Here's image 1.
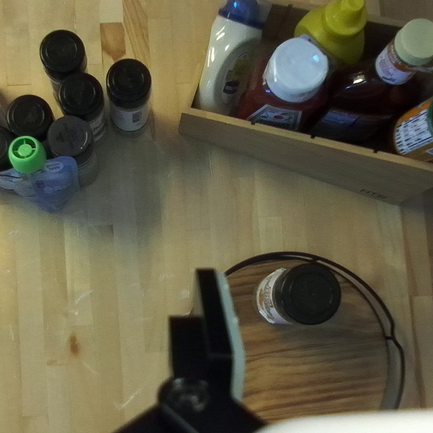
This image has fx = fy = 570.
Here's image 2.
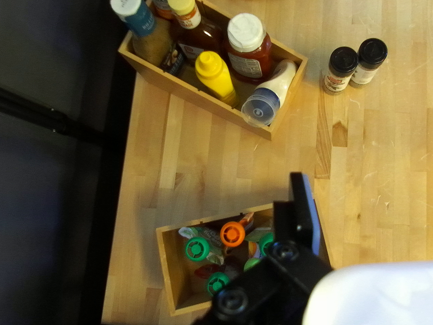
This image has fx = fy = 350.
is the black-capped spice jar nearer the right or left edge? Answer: right
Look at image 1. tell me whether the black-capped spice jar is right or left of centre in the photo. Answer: left
